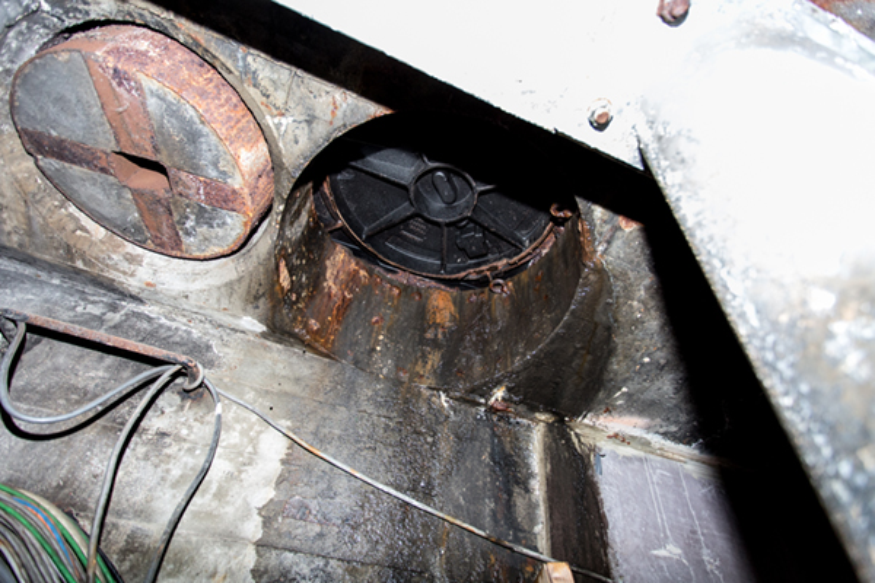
<question>What's the distance from my viewpoint to the circular hatch cover at [145, 140] (meters)? Roughly is fine.</question>
<answer>1.12 m</answer>
